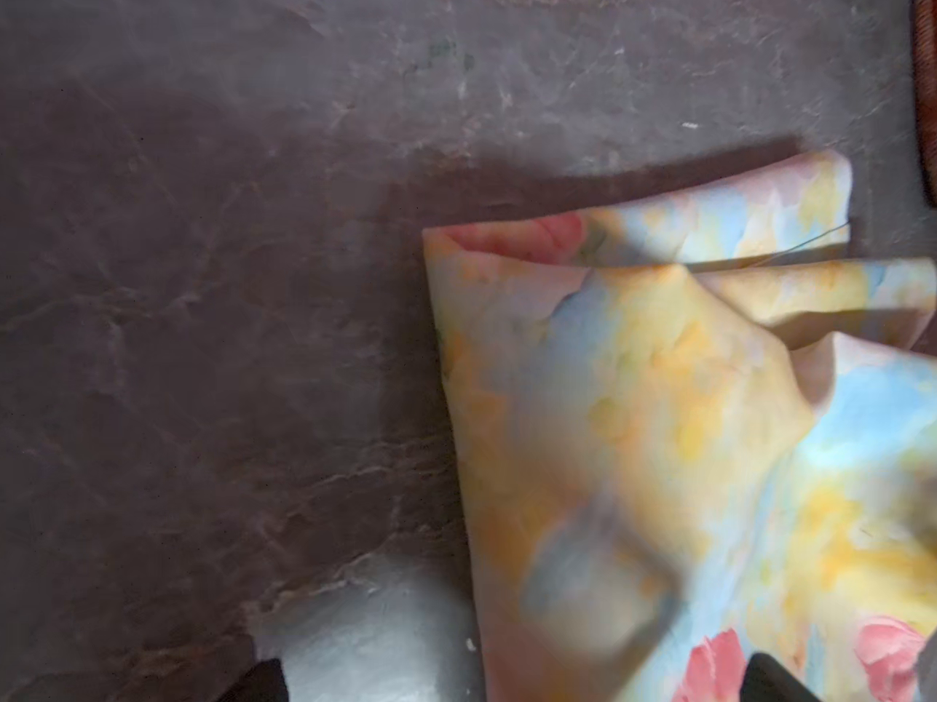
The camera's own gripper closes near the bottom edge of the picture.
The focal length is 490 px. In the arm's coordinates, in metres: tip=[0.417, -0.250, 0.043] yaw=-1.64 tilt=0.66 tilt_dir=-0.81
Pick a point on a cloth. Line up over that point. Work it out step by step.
Cloth: pixel (729, 473)
Where the gripper would land: (448, 622)
Gap right in the image ≈ 0.044 m
Gap up in the image ≈ 0.038 m
Image right, in the arm's axes = (cos(yaw), sin(yaw)) = (cos(-1.64), sin(-1.64)) = (-0.069, -0.998)
Image up, in the arm's axes = (-sin(yaw), cos(yaw)) = (0.998, -0.069)
Move = gap right × image right + gap up × image up = 0.044 × (-0.069, -0.998) + 0.038 × (0.998, -0.069) = (0.035, -0.047) m
Target = tip + move = (0.417, -0.250) + (0.035, -0.047) = (0.452, -0.297) m
Length of the move = √(0.035² + (-0.047)²) = 0.059 m
Already lined up (within 0.02 m)? 0.059 ≥ 0.02, so no
